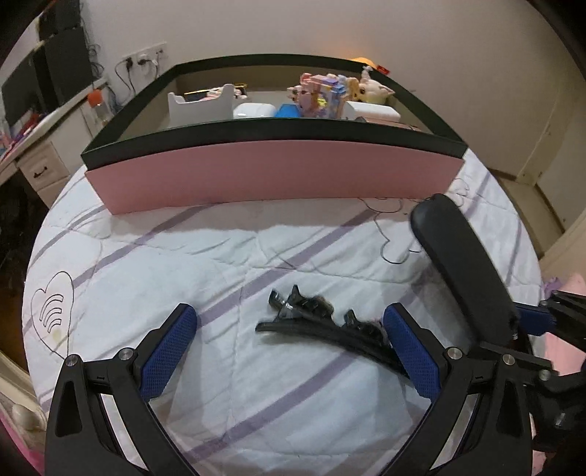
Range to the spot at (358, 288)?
Maybe 11.8 cm.
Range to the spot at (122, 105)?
Maybe 79.6 cm.
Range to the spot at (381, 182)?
Maybe 14.6 cm.
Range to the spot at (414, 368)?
Maybe 7.1 cm.
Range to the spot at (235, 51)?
Maybe 74.8 cm.
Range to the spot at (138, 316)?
Maybe 10.0 cm.
